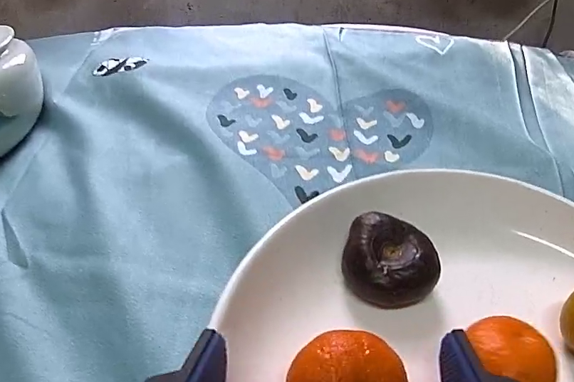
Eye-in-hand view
What gripper opening do I need for the dark plum located at x=392, y=268?
[A] 1.8 centimeters
[B] 7.5 centimeters
[C] 4.7 centimeters
[D] 2.9 centimeters
C
Please compute the straight-line distance between the dark plum located at x=392, y=268 and the white oval plate located at x=515, y=262.
[A] 17.7 centimeters
[B] 8.5 centimeters
[C] 36.9 centimeters
[D] 4.1 centimeters
B
